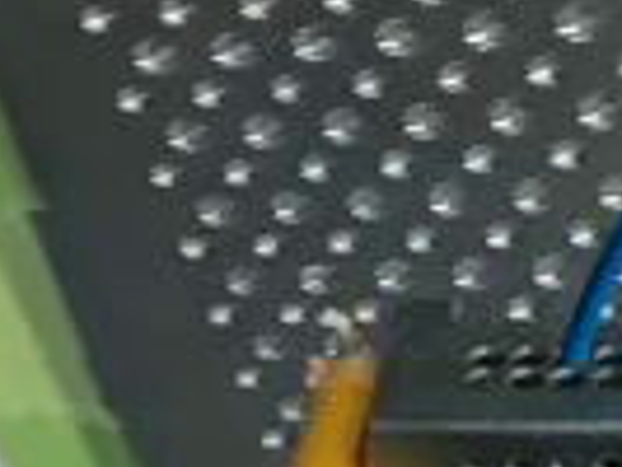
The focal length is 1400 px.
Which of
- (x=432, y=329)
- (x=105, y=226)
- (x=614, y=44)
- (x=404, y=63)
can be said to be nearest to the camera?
(x=432, y=329)

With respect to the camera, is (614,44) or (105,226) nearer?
(614,44)

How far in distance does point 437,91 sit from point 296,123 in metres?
0.036

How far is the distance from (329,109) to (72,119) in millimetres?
67

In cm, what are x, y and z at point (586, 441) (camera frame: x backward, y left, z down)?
(-11.3, -2.2, 1.7)

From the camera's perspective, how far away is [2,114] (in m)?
0.355

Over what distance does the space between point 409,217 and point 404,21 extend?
0.048m

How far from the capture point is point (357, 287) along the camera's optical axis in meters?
0.340

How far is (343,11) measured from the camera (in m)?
0.299

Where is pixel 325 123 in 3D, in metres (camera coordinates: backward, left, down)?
(-0.318, -0.003, -0.024)

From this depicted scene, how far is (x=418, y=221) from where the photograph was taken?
0.322 m

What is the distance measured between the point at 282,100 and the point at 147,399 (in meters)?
0.110

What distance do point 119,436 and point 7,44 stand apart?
0.119 meters

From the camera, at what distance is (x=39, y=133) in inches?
13.91

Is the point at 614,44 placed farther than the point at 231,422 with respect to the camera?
No

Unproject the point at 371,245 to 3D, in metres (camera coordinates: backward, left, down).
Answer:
(-0.331, -0.014, 0.003)

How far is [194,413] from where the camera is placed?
0.388 meters

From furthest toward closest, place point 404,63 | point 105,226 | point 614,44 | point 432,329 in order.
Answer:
point 105,226
point 404,63
point 614,44
point 432,329

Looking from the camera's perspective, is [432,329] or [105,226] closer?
[432,329]

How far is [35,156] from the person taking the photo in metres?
0.359

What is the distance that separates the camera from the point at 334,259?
13.32 inches

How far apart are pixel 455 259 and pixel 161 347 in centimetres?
9.3

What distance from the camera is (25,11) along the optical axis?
0.334 metres
